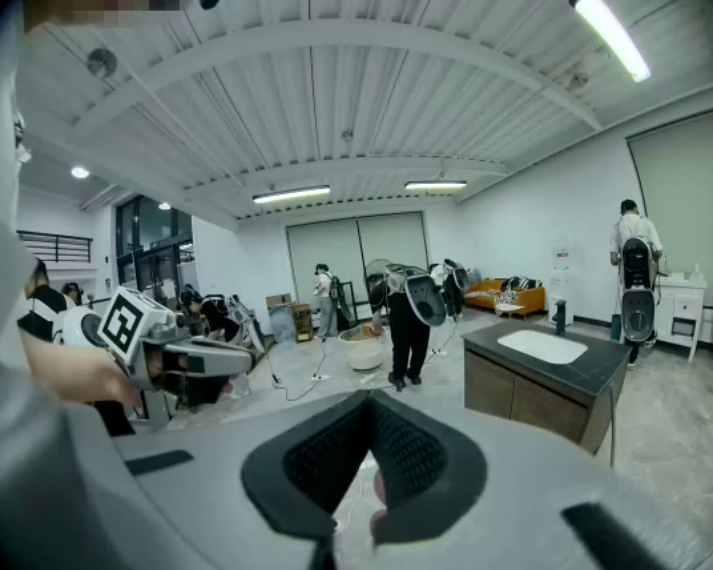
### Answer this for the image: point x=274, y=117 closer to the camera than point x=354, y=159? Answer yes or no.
yes

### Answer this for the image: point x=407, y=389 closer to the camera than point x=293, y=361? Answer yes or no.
yes

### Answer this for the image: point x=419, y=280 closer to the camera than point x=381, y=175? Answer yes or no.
yes

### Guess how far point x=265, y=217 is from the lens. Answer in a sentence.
The depth is 4.53 meters.

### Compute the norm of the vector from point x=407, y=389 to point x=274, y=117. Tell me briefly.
Roughly 3.08 meters.

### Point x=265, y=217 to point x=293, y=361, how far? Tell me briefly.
Roughly 3.42 meters in a straight line.

